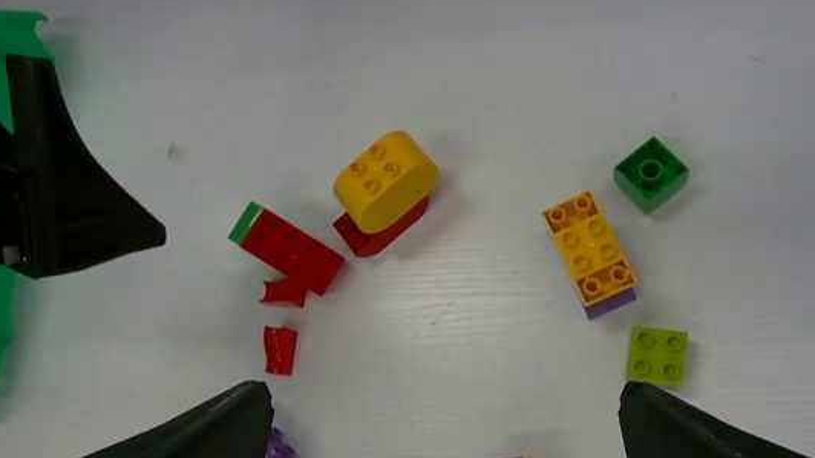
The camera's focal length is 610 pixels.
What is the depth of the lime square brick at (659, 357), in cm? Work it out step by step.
True size ≈ 3.3 cm
Endpoints: (626, 353), (687, 361)
Size in pixels = √((687 − 626)² + (361 − 353)²) = 62 px
Distance = focal length × true size / size in pixels = 610 × 3.3 / 62 = 32.5 cm
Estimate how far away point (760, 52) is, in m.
0.38
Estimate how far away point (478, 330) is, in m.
0.39
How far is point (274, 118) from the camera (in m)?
0.47
